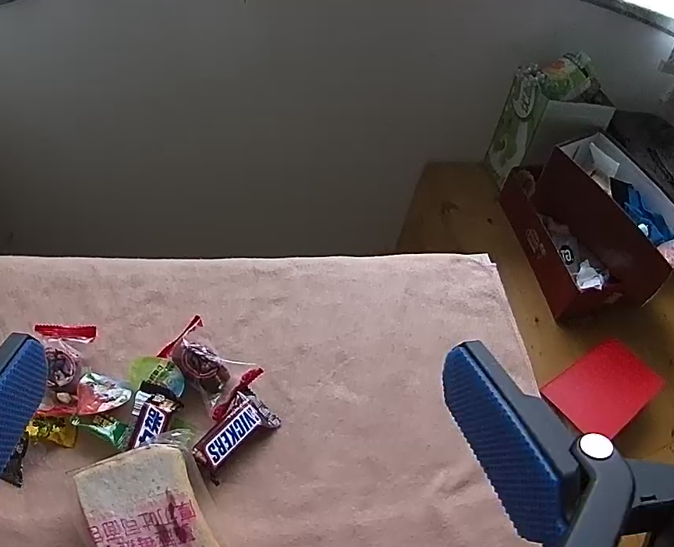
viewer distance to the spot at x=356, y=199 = 40.4 inches
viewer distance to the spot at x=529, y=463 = 3.3 inches
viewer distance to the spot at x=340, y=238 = 44.2 inches
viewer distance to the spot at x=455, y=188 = 37.3 inches
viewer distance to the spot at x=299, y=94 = 30.9 inches
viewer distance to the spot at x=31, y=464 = 11.9 inches
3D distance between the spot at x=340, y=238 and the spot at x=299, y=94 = 16.2 inches
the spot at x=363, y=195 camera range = 40.3 inches
